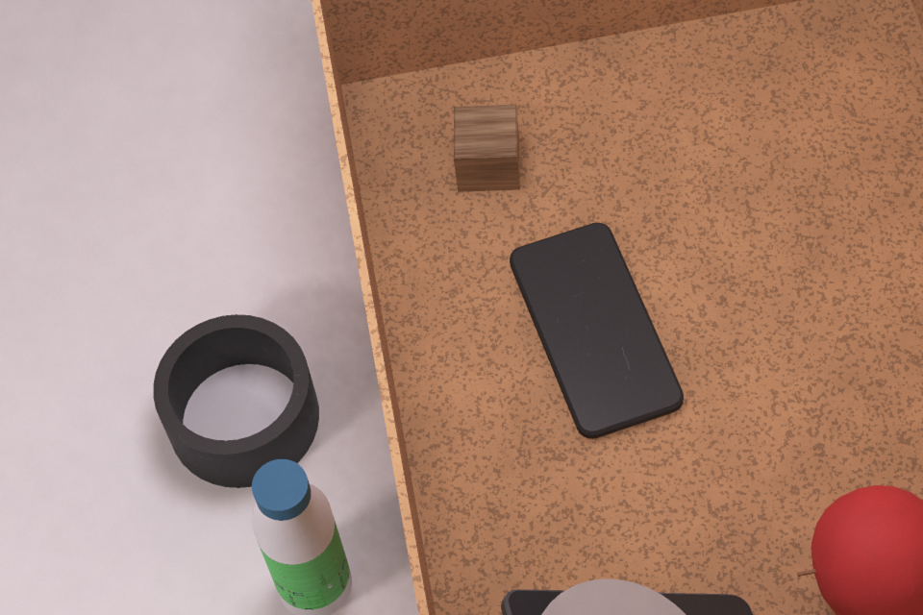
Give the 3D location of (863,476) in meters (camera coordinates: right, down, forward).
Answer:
(0.239, 0.100, 1.183)

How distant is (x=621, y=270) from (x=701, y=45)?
0.19 meters

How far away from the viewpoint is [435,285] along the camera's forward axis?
1.27 metres

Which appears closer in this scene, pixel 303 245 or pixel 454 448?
pixel 454 448

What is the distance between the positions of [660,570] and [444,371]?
18.5 cm

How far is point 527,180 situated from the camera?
1301 millimetres

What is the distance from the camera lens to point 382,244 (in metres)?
1.28

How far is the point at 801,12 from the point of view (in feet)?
4.44

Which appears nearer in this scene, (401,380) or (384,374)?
(384,374)

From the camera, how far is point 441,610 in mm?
1159

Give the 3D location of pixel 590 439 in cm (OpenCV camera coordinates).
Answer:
(7.8, 8.0, 120.7)

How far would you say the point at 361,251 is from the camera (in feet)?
3.38

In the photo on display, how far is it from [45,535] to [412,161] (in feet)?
1.11

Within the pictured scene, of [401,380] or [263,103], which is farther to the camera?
[263,103]

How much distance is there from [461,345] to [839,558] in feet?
0.93

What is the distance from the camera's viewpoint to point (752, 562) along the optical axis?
1161 millimetres

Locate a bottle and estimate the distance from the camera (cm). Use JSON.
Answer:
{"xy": [299, 540], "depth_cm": 107.3}

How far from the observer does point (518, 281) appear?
125.6 cm
